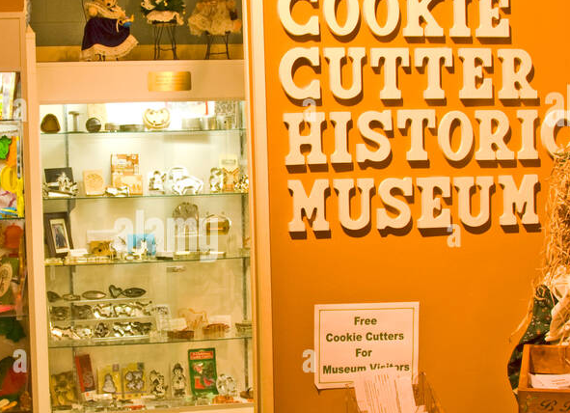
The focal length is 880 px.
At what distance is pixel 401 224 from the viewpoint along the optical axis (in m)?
2.75

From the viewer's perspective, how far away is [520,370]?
254 centimetres

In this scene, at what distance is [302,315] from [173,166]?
3037 millimetres

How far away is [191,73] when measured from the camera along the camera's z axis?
532 cm

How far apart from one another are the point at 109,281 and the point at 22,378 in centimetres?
183

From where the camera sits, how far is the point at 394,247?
9.02 feet

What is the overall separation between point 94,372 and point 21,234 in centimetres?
198

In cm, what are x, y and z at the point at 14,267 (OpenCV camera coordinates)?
(-117, 26, 369)

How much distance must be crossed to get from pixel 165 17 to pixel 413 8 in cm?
303

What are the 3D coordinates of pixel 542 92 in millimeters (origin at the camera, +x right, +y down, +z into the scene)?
(780, -344, 2876)

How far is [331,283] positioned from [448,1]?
36.2 inches

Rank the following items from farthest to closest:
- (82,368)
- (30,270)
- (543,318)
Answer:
(82,368) > (30,270) > (543,318)

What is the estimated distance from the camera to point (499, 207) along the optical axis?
112 inches

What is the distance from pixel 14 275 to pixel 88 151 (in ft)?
6.15

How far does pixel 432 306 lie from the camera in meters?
2.78

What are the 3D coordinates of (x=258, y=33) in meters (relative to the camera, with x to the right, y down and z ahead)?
(-0.08, -0.51, 2.66)

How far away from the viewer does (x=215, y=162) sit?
18.4ft

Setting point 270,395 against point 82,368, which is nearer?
point 270,395

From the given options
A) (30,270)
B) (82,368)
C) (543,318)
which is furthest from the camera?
(82,368)

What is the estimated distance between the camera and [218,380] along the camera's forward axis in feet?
18.4

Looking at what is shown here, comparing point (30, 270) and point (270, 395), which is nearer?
point (270, 395)

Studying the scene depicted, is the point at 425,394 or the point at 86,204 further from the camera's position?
the point at 86,204

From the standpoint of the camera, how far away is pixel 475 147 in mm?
2820
